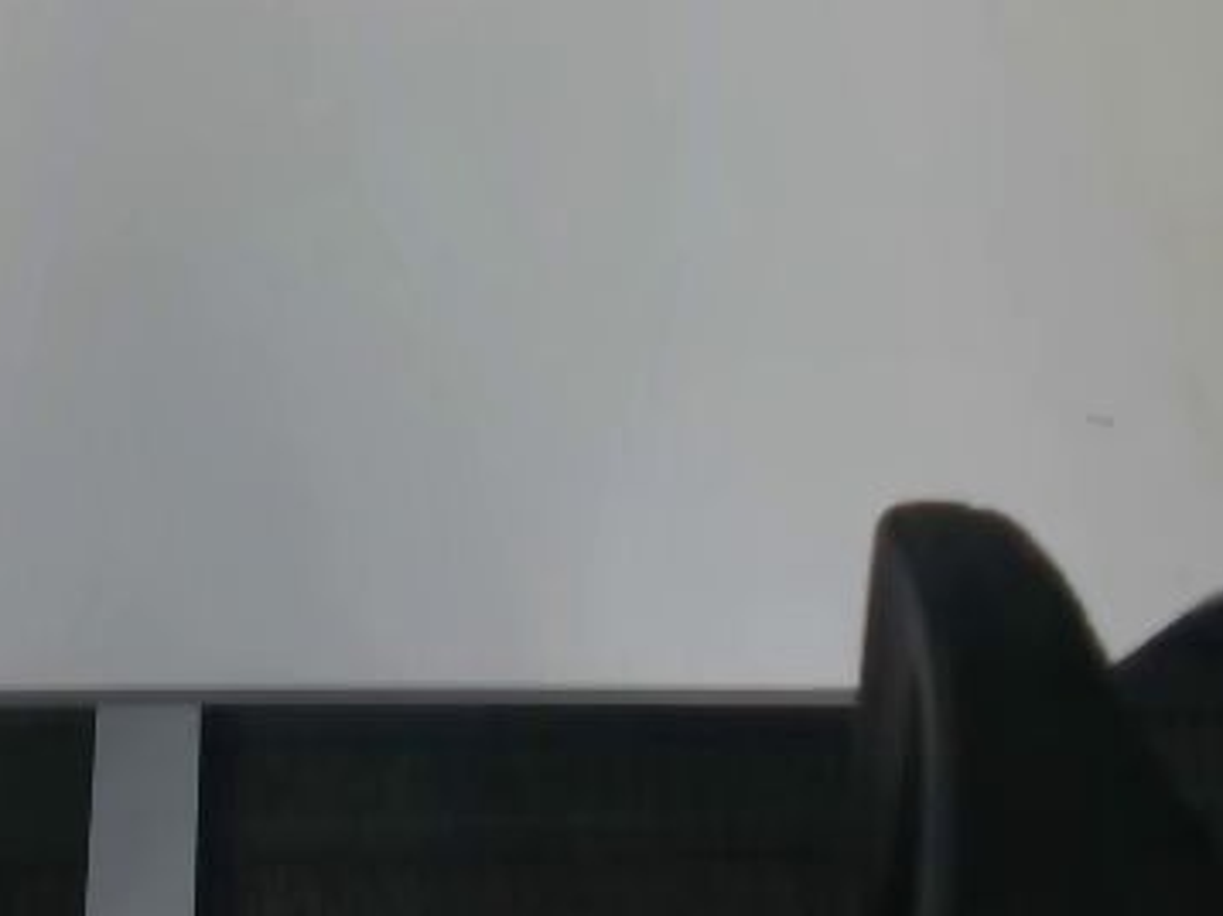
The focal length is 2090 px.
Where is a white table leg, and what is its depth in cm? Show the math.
Position in the image: (138, 907)
Opposite edges: (91, 837), (197, 840)
Apparent size = √((197 - 91)² + (840 - 837)²) = 106 px
Real size ≈ 6.9 cm
Distance = focal length · real size / apparent size = 2090 · 6.9 / 106 = 136.0 cm
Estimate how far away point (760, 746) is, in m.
1.391
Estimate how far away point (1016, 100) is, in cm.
52.7
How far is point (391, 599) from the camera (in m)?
0.473
